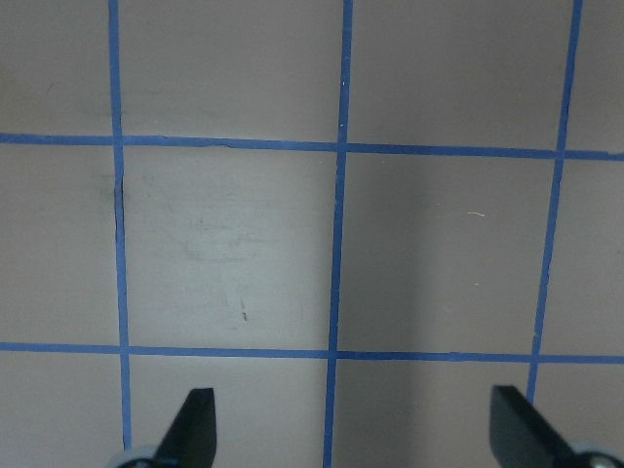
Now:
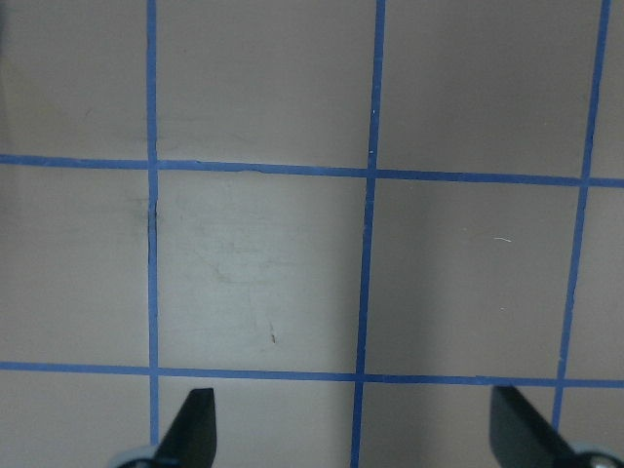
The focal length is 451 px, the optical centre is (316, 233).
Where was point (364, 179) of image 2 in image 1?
[334, 154]
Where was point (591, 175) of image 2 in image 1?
[567, 148]
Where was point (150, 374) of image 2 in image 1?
[120, 353]
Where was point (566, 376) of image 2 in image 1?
[541, 352]
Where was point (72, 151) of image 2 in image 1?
[35, 127]
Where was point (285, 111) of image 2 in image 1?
[252, 83]
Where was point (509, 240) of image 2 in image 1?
[483, 215]
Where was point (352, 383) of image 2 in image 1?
[325, 360]
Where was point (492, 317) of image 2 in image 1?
[466, 293]
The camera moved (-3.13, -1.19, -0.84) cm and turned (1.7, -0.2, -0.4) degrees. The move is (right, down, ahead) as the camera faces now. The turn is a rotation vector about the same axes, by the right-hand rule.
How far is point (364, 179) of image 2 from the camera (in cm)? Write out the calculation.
Same point in image 1: (334, 154)
Lens distortion: small
Corrected for the turn = (334, 154) rotated by (-1.7, 0.2, 0.4) degrees = (336, 168)
Shift in x = 336 - 364 = -28 px
Pixels from centre = 336 - 316 = 20 px
Depth = (focal length * move right - pixels from centre * move ahead) / shift = (451 * (-3.13) - 20 * (-0.84)) / (-28) = (-1411.63 - (-16.8)) / (-28) = -1394.83 / (-28) = 49.8 cm
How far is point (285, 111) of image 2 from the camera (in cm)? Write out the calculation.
Same point in image 1: (252, 83)
Lens distortion: small
Corrected for the turn = (252, 83) rotated by (-1.7, 0.2, 0.4) degrees = (255, 97)
Shift in x = 255 - 285 = -30 px
Pixels from centre = 255 - 316 = -61 px
Depth = (focal length * move right - pixels from centre * move ahead) / shift = (451 * (-3.13) - (-61) * (-0.84)) / (-30) = (-1411.63 - 51.24) / (-30) = -1462.87 / (-30) = 48.8 cm
